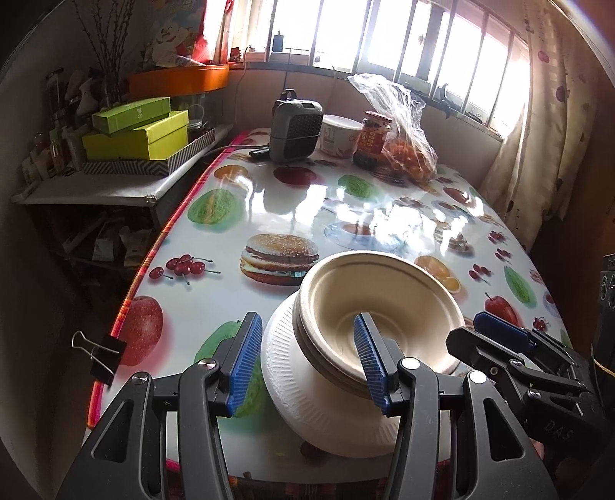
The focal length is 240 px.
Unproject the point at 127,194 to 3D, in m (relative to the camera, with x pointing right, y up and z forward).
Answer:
(-0.334, 0.119, 0.337)

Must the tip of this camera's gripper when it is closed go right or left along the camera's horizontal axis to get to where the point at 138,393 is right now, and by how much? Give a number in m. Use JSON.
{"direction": "left", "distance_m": 0.056}

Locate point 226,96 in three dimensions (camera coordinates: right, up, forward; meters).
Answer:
(-0.258, 0.521, 0.602)

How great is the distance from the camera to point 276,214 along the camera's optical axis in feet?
1.101

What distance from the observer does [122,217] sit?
58.8cm

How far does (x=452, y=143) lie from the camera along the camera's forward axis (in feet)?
2.188

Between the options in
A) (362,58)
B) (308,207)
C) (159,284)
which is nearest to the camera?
(159,284)

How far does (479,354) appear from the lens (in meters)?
0.098

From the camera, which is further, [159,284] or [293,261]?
[293,261]

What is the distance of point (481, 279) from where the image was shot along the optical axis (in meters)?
0.309

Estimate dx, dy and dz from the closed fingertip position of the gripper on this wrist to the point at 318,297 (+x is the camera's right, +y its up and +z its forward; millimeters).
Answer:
(10, 6, 45)

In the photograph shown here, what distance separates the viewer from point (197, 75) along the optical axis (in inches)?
16.34

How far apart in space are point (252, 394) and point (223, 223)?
0.223 m

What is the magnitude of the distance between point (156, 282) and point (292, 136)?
353mm

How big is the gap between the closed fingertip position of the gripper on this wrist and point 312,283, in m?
0.042

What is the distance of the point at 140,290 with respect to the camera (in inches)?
8.44

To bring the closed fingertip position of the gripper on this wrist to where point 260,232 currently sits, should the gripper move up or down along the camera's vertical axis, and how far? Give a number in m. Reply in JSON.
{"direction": "up", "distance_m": 0.069}

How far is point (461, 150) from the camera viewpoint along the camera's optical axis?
0.680 metres

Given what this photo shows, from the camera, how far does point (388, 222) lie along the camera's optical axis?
0.368 m

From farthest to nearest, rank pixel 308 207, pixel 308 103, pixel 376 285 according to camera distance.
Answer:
pixel 308 103 → pixel 308 207 → pixel 376 285

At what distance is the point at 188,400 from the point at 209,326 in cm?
16.0

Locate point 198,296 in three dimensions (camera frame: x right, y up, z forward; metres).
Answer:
(-0.111, -0.040, 0.225)

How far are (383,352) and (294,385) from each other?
0.327 feet

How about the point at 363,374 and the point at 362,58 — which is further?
the point at 362,58

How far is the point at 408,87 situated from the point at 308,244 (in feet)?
2.392

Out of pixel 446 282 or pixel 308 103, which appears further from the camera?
pixel 308 103

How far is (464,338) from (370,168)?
1.607 ft
